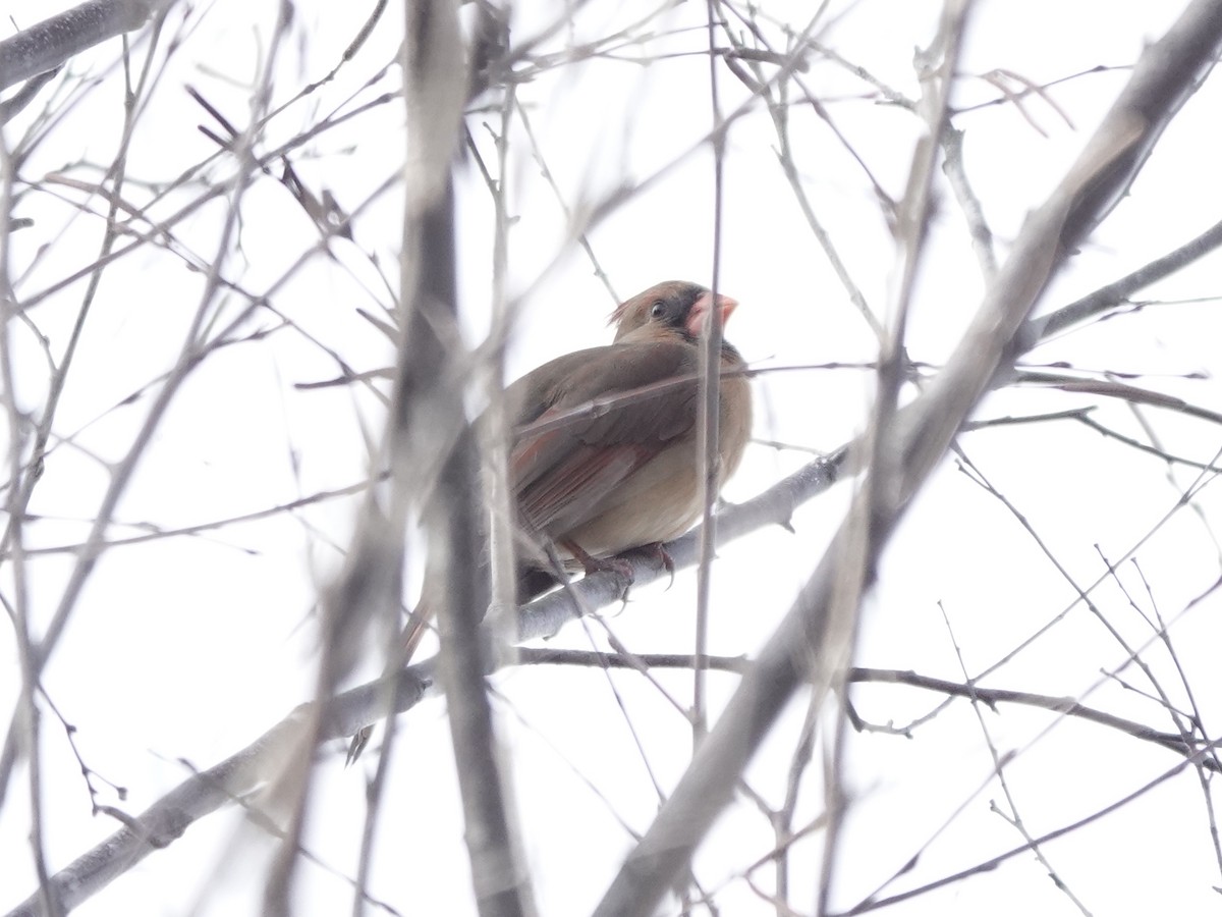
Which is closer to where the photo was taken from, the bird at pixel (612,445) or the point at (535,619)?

Should be the point at (535,619).

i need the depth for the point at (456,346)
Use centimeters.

The depth is 35.3 cm.

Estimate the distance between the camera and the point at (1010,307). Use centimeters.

That's 38.0 cm.

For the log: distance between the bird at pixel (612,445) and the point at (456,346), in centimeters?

Roughly 35.4 cm.

